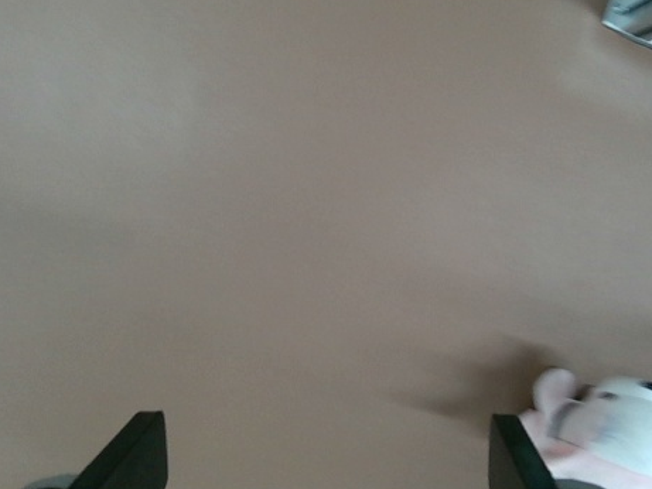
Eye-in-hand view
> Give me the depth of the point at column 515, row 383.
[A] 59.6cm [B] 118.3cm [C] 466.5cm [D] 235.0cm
[A]
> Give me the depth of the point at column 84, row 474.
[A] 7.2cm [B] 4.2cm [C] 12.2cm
[C]
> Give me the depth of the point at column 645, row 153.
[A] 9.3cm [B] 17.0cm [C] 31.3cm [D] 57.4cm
[D]
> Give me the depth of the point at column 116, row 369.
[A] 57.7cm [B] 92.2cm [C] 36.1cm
[A]
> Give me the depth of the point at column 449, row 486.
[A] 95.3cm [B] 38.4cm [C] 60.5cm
[C]
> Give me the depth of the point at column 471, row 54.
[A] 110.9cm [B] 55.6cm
[B]
